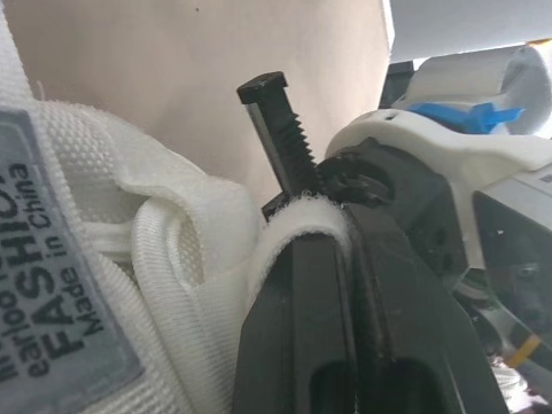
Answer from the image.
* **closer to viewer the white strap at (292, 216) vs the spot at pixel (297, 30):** the white strap at (292, 216)
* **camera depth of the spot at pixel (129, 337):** 7 cm
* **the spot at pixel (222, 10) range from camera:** 20 cm
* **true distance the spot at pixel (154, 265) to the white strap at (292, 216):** 3 cm
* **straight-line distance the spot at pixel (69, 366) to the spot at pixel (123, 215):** 3 cm
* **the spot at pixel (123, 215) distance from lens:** 9 cm
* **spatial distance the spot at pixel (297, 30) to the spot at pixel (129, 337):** 26 cm
